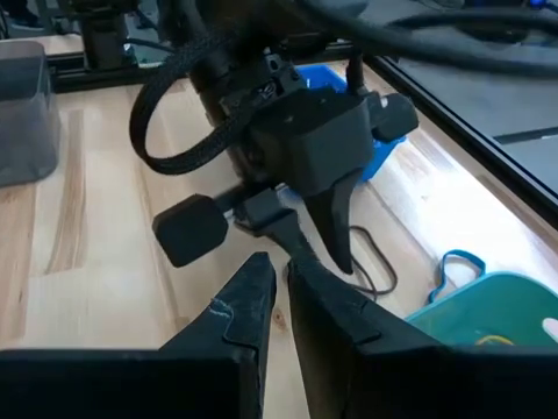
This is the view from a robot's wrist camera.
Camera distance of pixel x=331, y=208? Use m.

approximately 0.244 m

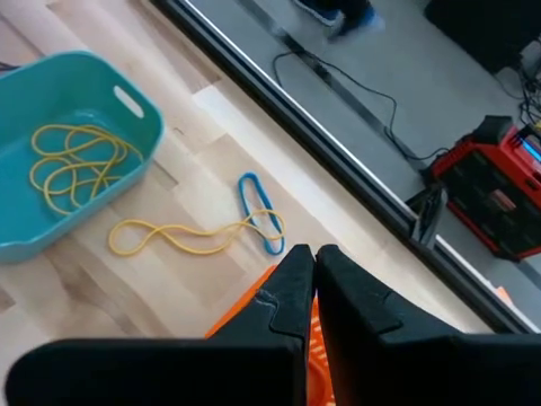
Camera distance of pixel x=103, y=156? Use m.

approximately 0.313 m

